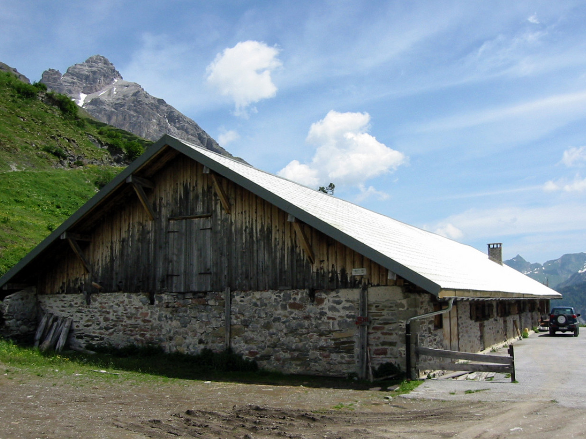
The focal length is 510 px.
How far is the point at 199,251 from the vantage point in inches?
577

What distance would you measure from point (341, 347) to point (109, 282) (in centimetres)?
787

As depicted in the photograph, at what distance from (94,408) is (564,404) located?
8.10 metres

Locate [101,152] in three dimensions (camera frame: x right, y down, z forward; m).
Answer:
(-18.20, -6.39, 48.81)

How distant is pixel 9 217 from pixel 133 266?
12.4m

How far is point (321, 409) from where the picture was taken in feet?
28.6

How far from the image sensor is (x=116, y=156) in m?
52.7

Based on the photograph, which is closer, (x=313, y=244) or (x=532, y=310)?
(x=313, y=244)

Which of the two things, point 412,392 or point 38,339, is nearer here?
point 412,392

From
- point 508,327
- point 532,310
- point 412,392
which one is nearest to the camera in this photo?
point 412,392

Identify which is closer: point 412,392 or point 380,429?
point 380,429

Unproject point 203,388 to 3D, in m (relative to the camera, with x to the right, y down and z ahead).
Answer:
(-1.92, 3.65, 11.08)

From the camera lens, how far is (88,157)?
1790 inches

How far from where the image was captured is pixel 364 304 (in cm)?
1192

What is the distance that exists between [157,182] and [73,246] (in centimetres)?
337

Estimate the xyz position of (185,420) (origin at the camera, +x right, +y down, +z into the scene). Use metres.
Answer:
(-1.66, 3.12, 7.95)

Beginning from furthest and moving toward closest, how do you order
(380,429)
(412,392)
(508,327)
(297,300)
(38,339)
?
1. (508,327)
2. (38,339)
3. (297,300)
4. (412,392)
5. (380,429)

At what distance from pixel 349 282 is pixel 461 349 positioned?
5.22 metres

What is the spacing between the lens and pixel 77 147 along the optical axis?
46228 millimetres

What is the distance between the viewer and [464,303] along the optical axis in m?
15.7

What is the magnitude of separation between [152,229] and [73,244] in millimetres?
2631

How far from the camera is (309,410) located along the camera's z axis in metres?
8.55

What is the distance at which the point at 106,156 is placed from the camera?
48999 mm
